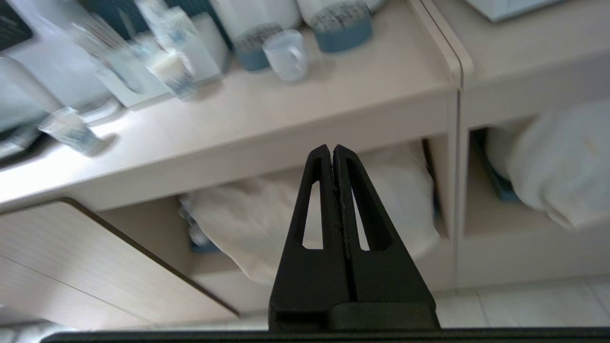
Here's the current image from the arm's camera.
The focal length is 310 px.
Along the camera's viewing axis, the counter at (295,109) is 0.55 m out.
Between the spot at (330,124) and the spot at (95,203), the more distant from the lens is the spot at (95,203).
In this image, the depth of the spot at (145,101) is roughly 0.78 m.
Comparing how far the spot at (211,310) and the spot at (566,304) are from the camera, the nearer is the spot at (566,304).
